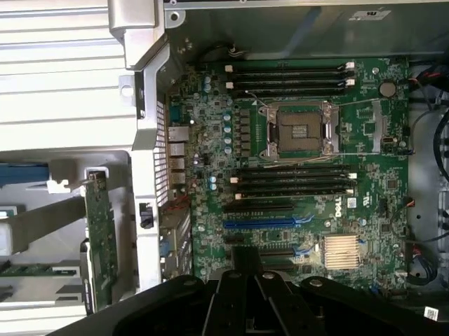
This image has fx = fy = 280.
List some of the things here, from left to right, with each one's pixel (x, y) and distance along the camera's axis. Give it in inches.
1. blue plastic part: [10, 173], 10.7 in
2. green circuit board: [99, 217], 12.6 in
3. blue plastic part: [164, 246], 9.3 in
4. green circuit board: [228, 133], 13.8 in
5. black RAM slot: [236, 206], 14.0 in
6. black RAM slot: [237, 72], 13.3 in
7. black RAM slot: [240, 95], 13.6 in
8. black RAM slot: [255, 188], 13.9 in
9. black RAM slot: [257, 87], 13.5 in
10. black RAM slot: [286, 78], 13.5 in
11. black RAM slot: [289, 253], 14.1 in
12. blue expansion slot: [290, 222], 13.9 in
13. blue plastic part: [298, 251], 14.1 in
14. green computer motherboard: [304, 163], 13.8 in
15. black RAM slot: [316, 167], 13.8 in
16. black RAM slot: [318, 180], 13.8 in
17. black RAM slot: [336, 191], 13.7 in
18. black cable: [437, 136], 12.3 in

